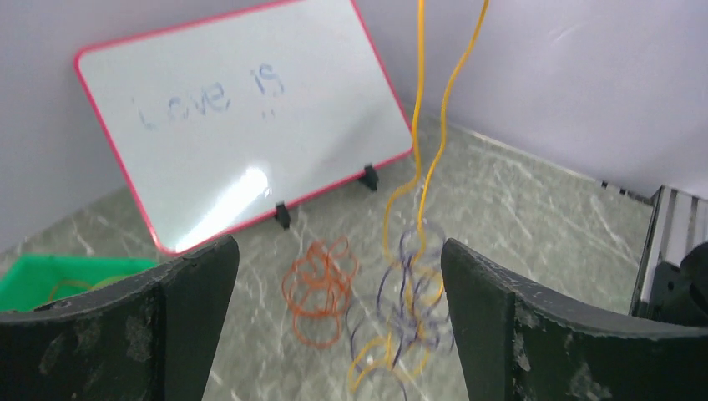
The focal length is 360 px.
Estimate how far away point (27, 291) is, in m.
0.389
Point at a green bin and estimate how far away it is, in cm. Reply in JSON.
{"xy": [45, 277], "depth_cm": 40.1}
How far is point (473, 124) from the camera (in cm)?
76.2
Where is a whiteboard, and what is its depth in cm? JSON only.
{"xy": [246, 104], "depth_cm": 52.5}
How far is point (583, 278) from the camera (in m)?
0.480
